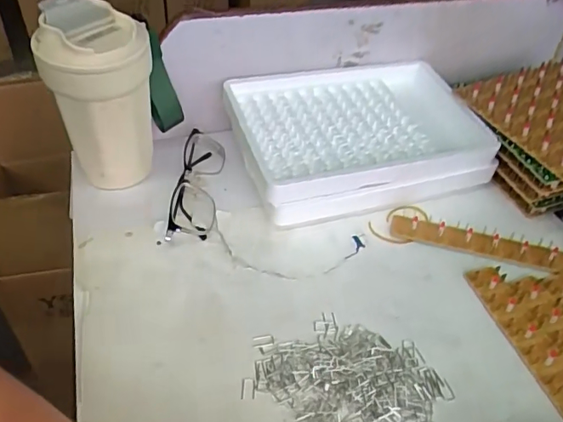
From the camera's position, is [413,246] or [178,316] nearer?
[178,316]

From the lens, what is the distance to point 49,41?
39.0cm

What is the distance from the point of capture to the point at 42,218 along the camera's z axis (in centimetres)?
68.6

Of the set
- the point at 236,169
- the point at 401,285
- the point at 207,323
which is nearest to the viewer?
the point at 207,323

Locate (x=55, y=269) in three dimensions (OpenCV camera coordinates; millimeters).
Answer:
(-339, 88, 760)

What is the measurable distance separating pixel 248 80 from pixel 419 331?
0.990 feet

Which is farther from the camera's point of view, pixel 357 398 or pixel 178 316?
pixel 178 316

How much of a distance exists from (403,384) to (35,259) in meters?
0.599

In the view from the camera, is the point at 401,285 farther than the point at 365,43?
No

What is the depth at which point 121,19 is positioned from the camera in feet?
1.318

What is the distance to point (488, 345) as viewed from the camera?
0.383m

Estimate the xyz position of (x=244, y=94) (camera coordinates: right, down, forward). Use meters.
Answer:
(-0.038, -0.120, 0.520)

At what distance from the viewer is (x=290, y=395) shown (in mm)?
347

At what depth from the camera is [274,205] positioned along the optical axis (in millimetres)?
431

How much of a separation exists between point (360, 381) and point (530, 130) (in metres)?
0.300

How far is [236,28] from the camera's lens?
499mm

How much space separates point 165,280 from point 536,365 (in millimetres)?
288

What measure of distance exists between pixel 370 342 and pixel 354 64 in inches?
12.63

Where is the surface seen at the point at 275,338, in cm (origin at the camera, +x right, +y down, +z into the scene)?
(-0.5, 9.5, 37.7)

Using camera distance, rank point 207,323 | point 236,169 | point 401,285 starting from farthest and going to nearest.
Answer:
point 236,169
point 401,285
point 207,323

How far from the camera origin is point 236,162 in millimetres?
527

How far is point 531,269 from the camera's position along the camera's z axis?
433mm

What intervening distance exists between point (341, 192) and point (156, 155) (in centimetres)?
19.7
